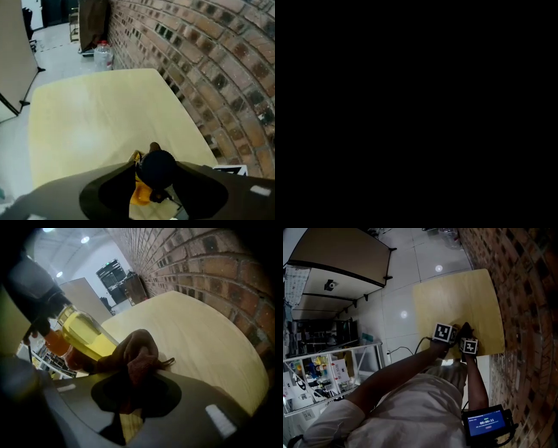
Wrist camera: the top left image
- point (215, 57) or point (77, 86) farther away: point (77, 86)
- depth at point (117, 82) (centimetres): 40.2
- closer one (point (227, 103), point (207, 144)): point (227, 103)
